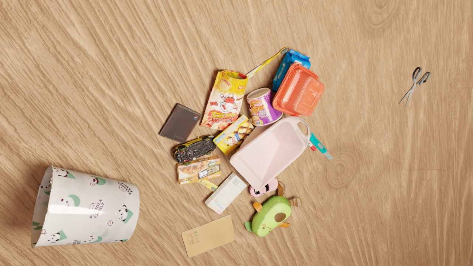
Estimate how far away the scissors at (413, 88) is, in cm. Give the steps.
Opposite edges: (418, 67), (399, 104)
Physical size across the line of sight ≈ 17.5 cm
Apparent size = √((418 − 399)² + (104 − 67)²) = 42 px
Focal length ≈ 340 px
Distance = focal length × physical size ÷ apparent size = 340 × 17.5 ÷ 42 = 141.7 cm
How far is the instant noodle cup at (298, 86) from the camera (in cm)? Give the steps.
Opposite edges: (311, 70), (288, 114)
Physical size across the line of sight ≈ 16.1 cm
Apparent size = √((311 − 288)² + (114 − 70)²) = 50 px
Distance = focal length × physical size ÷ apparent size = 340 × 16.1 ÷ 50 = 109.5 cm
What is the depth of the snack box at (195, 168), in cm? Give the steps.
Opposite edges: (177, 175), (220, 165)
Physical size across the line of sight ≈ 15.6 cm
Apparent size = √((220 − 177)² + (175 − 165)²) = 44 px
Distance = focal length × physical size ÷ apparent size = 340 × 15.6 ÷ 44 = 120.5 cm
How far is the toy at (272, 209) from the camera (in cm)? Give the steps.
Opposite edges: (284, 185), (244, 226)
Physical size across the line of sight ≈ 23.5 cm
Apparent size = √((284 − 244)² + (226 − 185)²) = 57 px
Distance = focal length × physical size ÷ apparent size = 340 × 23.5 ÷ 57 = 140.2 cm
